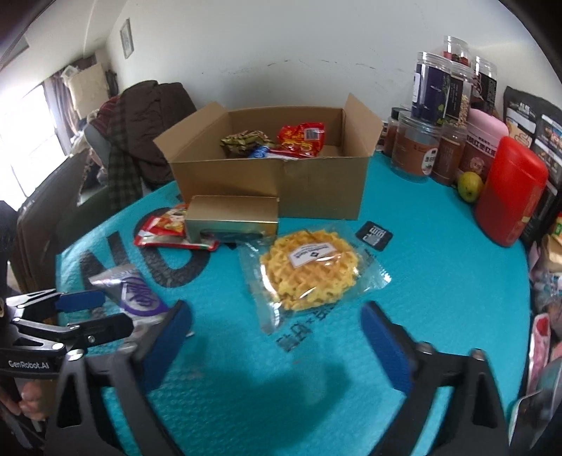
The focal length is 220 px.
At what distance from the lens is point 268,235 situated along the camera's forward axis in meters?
0.228

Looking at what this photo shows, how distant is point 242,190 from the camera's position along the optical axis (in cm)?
24.4

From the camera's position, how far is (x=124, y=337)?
0.117 m

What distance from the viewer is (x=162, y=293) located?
207 mm

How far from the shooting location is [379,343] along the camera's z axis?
0.087 metres

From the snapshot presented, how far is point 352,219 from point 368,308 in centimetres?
17.5

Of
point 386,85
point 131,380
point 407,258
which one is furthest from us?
point 386,85

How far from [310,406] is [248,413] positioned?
4.8 centimetres

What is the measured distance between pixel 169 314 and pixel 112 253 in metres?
0.248

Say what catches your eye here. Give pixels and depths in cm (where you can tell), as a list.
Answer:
- bagged yellow waffle (311, 268): 18.0 cm
- small black card (374, 235): 24.0 cm
- red canister (509, 189)
- green fruit (469, 186)
- gold box (232, 218): 21.6 cm
- open cardboard box (274, 175): 22.2 cm

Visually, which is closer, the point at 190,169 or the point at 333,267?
the point at 333,267

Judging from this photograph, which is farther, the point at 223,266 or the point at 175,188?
the point at 175,188

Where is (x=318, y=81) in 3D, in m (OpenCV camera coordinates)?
(0.120, -0.462, 0.500)

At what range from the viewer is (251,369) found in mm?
152

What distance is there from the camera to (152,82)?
59.7 cm

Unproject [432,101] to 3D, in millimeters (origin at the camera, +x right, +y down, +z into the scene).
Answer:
(229, -203, 206)

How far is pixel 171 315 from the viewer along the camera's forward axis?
92 mm

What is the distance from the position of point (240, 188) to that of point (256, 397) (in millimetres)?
213
